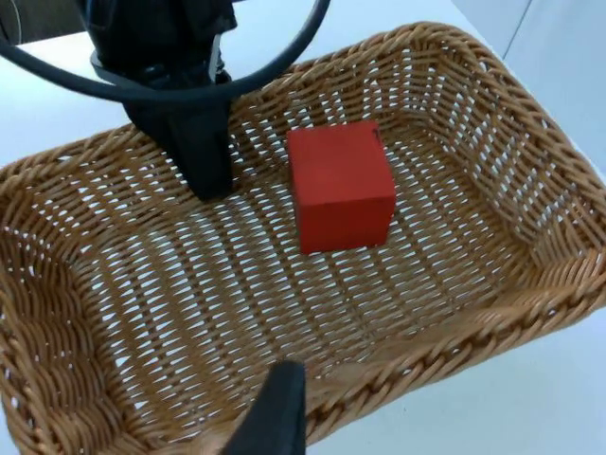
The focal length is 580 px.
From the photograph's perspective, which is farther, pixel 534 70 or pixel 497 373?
pixel 534 70

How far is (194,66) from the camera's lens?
0.287m

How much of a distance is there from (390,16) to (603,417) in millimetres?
540

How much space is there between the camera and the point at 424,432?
0.484m

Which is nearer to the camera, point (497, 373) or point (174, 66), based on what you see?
point (174, 66)

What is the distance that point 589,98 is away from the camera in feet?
2.145

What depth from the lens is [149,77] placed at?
275 mm

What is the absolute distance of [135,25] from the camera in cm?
25.9

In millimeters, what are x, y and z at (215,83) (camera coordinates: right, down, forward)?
(-43, -81, 291)

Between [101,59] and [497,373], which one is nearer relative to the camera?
[101,59]

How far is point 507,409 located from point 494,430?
2.3 centimetres

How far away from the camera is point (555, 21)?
0.664m

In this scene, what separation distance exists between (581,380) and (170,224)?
387 millimetres

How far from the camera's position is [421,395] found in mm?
501

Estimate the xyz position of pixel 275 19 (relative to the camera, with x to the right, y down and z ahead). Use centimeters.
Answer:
(-3.4, -28.7, 74.1)

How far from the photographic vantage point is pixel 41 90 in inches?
25.21

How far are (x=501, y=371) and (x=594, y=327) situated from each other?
0.109 m
